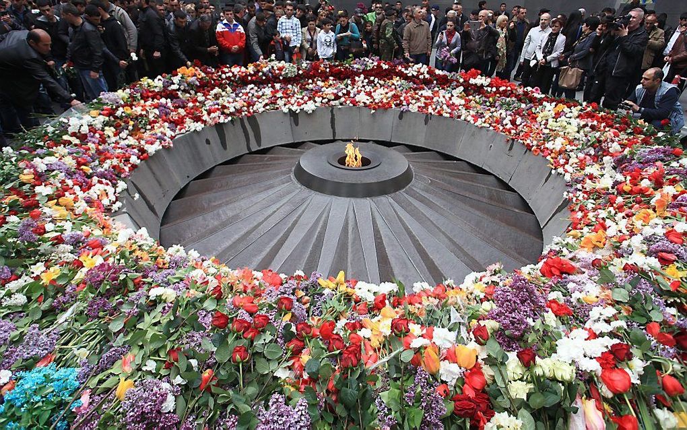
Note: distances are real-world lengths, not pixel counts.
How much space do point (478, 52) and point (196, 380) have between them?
43.0 feet

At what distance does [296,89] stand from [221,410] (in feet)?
25.9

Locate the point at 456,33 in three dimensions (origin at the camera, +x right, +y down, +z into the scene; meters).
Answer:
(3.70, -5.96, 13.14)

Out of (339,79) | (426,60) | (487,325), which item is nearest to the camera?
(487,325)

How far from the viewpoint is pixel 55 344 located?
8.41 ft

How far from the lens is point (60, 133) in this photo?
18.2 feet

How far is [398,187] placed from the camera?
6414mm

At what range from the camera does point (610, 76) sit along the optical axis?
32.4ft

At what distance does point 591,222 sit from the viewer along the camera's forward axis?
4.56 m

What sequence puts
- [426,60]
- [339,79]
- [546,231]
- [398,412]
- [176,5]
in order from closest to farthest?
[398,412] < [546,231] < [339,79] < [176,5] < [426,60]

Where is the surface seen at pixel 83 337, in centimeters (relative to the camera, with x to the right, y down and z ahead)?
(-172, 81, 264)

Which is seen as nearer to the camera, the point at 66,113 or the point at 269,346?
the point at 269,346

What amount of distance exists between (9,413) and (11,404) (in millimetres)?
43

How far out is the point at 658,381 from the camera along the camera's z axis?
7.38 feet

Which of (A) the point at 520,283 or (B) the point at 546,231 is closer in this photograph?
(A) the point at 520,283

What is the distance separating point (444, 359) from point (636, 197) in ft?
11.8

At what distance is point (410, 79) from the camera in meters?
9.62

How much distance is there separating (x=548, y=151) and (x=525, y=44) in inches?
283

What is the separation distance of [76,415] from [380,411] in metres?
1.66

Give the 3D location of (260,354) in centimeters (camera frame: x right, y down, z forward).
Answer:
(-53, 89, 256)

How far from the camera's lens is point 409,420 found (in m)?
2.19

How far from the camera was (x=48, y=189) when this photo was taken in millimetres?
4195

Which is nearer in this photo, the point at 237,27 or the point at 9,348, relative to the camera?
the point at 9,348
